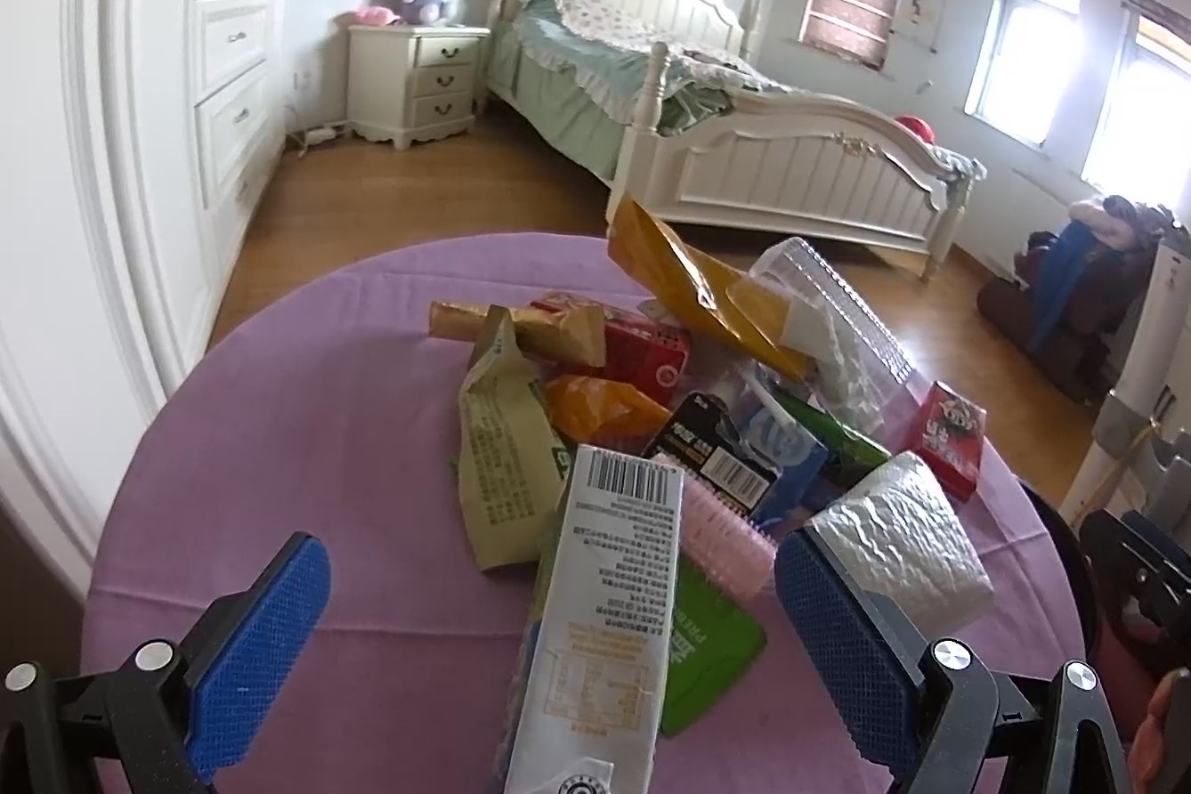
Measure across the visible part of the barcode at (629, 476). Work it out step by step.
Real size ≈ 2.8 cm
Edge pixels: (589, 466), (668, 486)
Size in pixels = sqrt((668 - 589)^2 + (486 - 466)^2) = 81 px
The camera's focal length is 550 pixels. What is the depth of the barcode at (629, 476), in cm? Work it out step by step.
Distance = focal length * real size / size in pixels = 550 * 2.8 / 81 = 19.0 cm
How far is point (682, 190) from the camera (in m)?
1.621
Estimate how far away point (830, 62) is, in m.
3.108
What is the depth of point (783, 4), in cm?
302.9
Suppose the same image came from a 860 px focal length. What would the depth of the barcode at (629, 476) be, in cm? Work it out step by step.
Distance = focal length * real size / size in pixels = 860 * 2.8 / 81 = 29.7 cm
